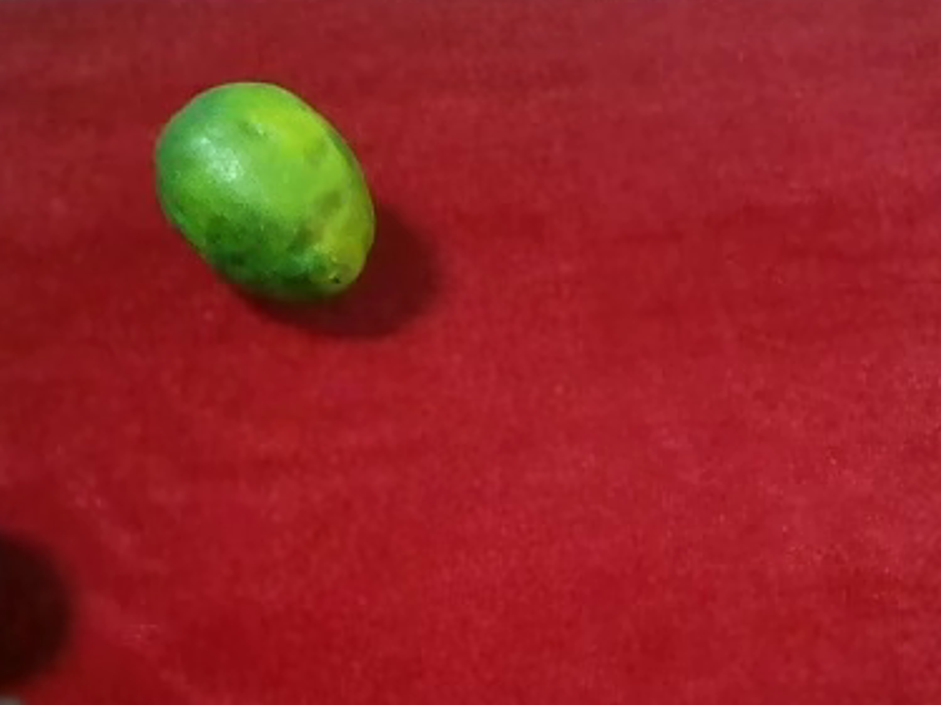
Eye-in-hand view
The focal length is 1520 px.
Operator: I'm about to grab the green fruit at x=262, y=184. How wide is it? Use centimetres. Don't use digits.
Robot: eight centimetres
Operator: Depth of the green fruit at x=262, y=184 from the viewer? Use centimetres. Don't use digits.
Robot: forty-nine centimetres
